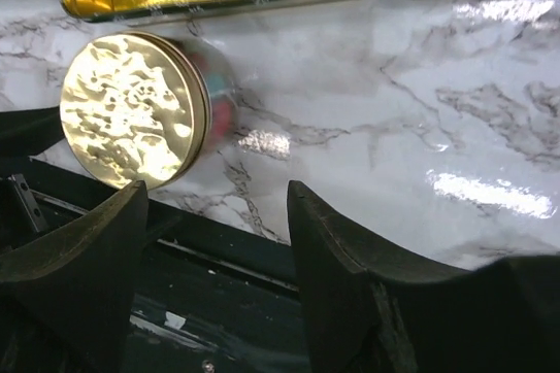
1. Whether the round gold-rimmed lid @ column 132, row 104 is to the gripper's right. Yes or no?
No
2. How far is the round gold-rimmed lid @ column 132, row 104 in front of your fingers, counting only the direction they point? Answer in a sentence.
In the gripper's forward direction, the gap from the tips to the round gold-rimmed lid @ column 132, row 104 measures 2.5 in.
